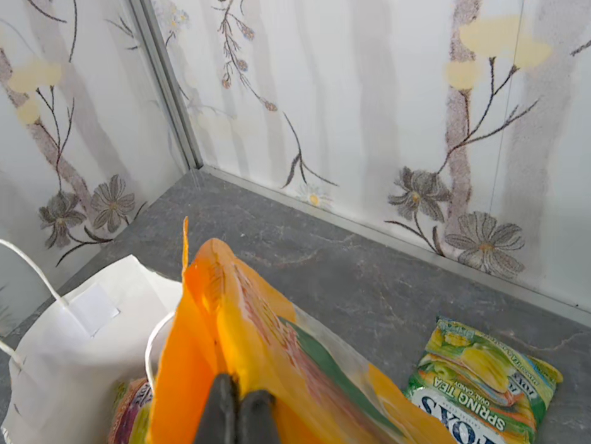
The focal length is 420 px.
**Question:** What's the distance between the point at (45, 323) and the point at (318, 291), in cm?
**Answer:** 39.0 cm

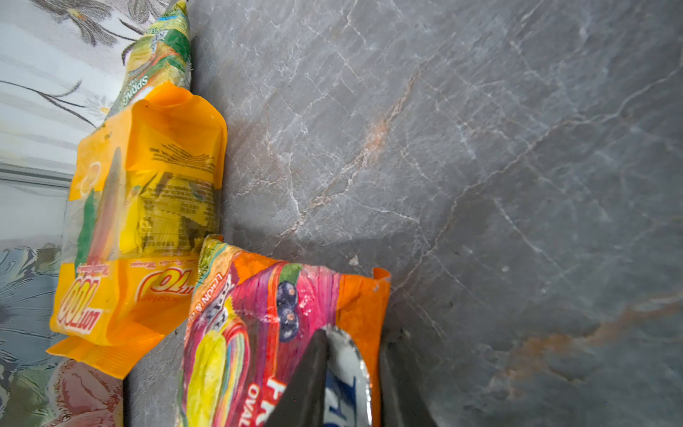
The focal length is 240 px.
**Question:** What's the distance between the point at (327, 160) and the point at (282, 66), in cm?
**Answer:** 8.4 cm

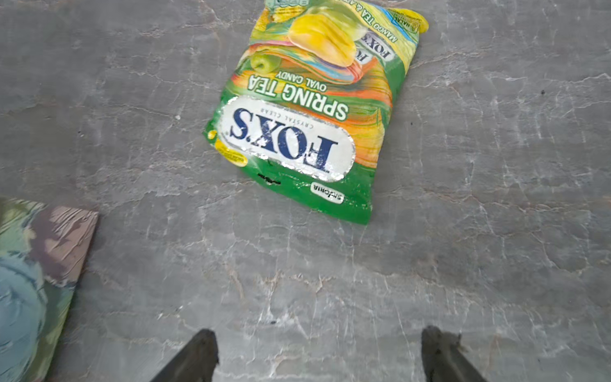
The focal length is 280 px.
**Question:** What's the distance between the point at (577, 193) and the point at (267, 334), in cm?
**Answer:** 22.0 cm

